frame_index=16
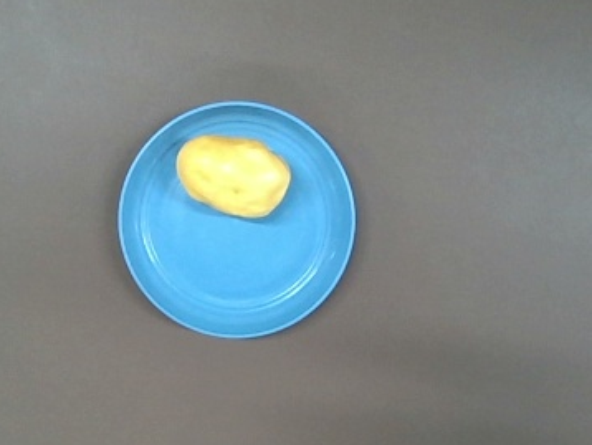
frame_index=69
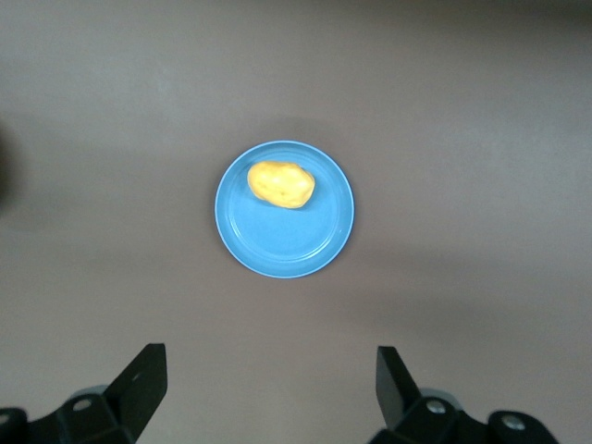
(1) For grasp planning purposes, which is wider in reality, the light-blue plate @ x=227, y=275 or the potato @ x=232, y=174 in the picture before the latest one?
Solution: The light-blue plate.
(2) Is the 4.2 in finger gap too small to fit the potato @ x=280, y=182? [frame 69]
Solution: No.
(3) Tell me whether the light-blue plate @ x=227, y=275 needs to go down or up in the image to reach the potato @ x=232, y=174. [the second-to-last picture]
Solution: Up.
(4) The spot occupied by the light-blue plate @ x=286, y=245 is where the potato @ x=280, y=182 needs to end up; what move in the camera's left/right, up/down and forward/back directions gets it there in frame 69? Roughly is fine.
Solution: Right: 0 in, down: 3 in and forward: 2 in.
